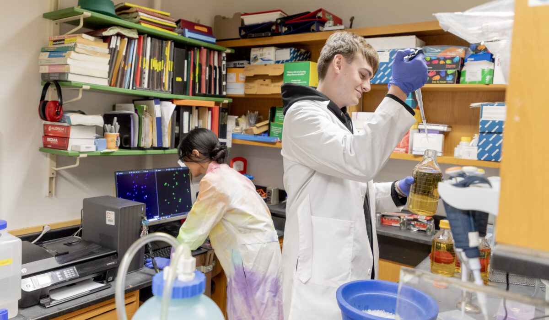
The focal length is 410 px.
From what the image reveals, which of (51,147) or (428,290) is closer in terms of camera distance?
(428,290)

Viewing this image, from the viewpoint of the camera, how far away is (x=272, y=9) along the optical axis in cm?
355

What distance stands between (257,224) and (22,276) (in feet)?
3.28

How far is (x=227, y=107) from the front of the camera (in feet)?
12.2

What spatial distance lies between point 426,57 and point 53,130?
2.29 m

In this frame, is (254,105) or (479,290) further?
(254,105)

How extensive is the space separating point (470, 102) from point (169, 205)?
214cm

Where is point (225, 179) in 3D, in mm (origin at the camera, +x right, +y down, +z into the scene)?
(-243, 98, 2029)

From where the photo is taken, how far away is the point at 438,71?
255 cm

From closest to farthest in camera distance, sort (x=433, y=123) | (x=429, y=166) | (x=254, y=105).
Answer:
(x=429, y=166) < (x=433, y=123) < (x=254, y=105)

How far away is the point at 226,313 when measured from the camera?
2.32 meters

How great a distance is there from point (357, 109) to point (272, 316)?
66.1 inches

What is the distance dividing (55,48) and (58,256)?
3.89 feet

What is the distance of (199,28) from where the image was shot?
3.04 meters

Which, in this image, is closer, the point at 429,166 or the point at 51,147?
the point at 429,166

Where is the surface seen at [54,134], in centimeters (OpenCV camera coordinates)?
(-125, -15, 231)

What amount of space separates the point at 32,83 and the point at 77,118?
0.44 m

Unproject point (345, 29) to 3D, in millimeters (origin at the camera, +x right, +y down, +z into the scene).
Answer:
(523, -962, 2986)

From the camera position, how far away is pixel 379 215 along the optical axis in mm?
2814

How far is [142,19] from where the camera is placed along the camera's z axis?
8.46ft

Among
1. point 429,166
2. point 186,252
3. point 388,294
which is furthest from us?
point 429,166

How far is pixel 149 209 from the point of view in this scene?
2.57 meters

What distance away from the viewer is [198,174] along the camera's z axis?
7.48ft
